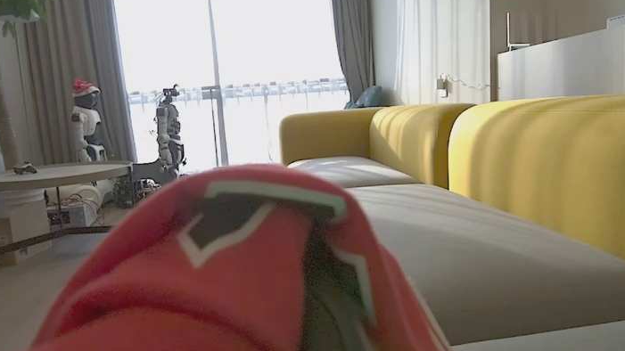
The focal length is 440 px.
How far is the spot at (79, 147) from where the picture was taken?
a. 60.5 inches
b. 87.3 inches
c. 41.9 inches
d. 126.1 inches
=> d
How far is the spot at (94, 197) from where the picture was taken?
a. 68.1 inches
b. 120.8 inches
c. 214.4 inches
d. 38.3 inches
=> b
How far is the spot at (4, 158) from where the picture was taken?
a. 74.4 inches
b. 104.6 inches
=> b
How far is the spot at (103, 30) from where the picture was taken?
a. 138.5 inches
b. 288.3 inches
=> a
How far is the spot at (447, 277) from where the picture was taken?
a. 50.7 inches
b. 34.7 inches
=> b
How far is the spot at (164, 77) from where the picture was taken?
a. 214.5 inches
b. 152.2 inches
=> b
